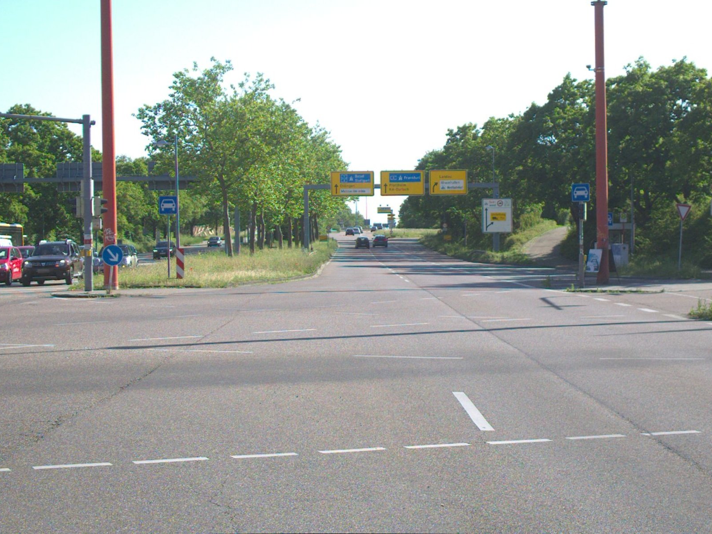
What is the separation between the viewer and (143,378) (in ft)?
55.8

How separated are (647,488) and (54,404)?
6.48m

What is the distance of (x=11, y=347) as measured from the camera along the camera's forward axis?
71.2ft

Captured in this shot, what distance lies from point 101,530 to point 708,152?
67868 millimetres

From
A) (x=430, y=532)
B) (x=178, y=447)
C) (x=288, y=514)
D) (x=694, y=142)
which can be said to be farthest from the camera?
(x=694, y=142)

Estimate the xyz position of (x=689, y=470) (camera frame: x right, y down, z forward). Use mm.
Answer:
(2320, 1403, 10649)

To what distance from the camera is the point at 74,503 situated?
30.3 feet

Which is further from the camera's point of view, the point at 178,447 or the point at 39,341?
the point at 39,341

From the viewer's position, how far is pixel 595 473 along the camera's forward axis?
1068cm

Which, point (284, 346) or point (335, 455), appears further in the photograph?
point (284, 346)

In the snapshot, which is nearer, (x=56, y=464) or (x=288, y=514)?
(x=288, y=514)

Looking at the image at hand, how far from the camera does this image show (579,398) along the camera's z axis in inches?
597

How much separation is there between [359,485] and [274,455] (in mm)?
1428

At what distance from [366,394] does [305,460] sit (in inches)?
178

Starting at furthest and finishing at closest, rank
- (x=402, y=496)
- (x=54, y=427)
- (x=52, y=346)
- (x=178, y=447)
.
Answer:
(x=52, y=346) > (x=54, y=427) > (x=178, y=447) > (x=402, y=496)

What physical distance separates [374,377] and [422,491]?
7.60 meters

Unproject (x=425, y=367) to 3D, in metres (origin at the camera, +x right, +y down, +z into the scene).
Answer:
(0.85, 1.22, 18.64)

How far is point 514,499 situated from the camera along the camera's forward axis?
945 centimetres

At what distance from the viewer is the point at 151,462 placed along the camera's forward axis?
1084cm

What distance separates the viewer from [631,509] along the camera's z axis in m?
9.03

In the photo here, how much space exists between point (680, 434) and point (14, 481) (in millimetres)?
5546

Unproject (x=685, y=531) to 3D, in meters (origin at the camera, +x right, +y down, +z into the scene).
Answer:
(1.79, 1.43, 8.33)

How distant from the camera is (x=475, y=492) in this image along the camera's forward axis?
962cm
